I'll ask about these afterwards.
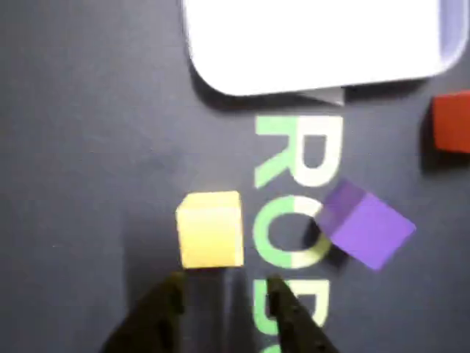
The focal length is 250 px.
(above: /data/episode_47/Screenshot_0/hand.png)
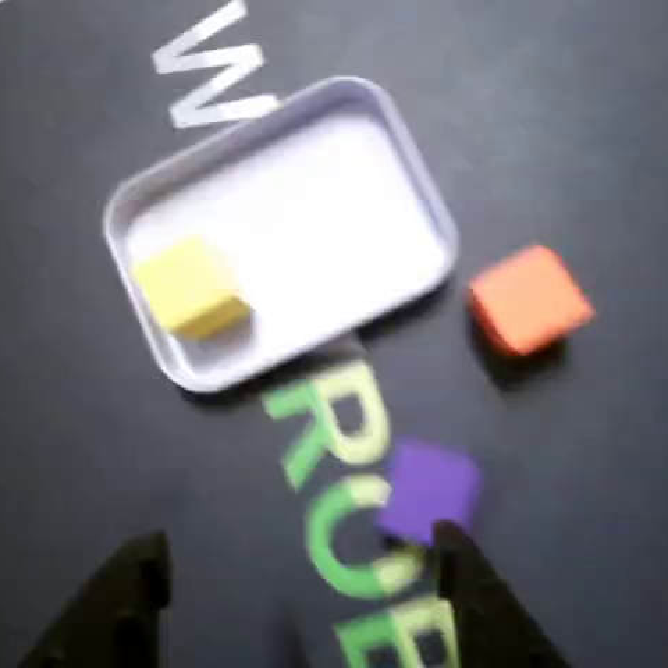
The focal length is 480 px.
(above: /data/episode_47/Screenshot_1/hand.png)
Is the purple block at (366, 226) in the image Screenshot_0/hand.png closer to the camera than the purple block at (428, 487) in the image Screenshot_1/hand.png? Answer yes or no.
Yes.
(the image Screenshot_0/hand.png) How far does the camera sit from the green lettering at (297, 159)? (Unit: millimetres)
141
